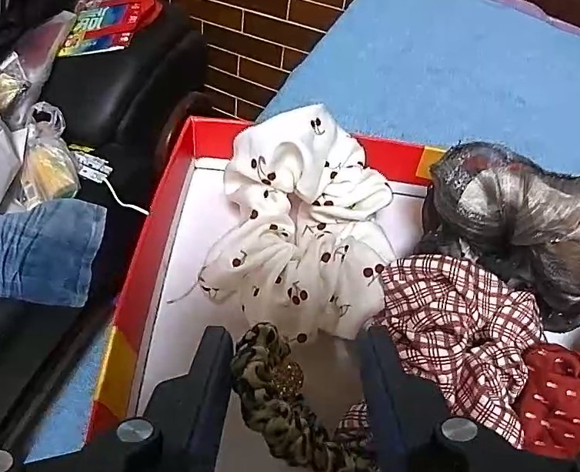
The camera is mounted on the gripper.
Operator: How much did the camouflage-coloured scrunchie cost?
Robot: Can't tell from the photo.
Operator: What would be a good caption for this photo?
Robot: A gripper reaches into a shallow box of assorted fabric scrunchies.
Operator: Who's closer to the camera, the point at column 148, row 97 or the red checked scrunchie at column 457, row 327?
Robot: The red checked scrunchie at column 457, row 327
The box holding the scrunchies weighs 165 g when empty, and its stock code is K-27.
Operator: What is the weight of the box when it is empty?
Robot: The box weighs 165 g when empty.
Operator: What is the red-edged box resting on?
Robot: The red-edged box is resting on a light blue surface.
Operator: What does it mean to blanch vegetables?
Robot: Boil them briefly, then cool them quickly.
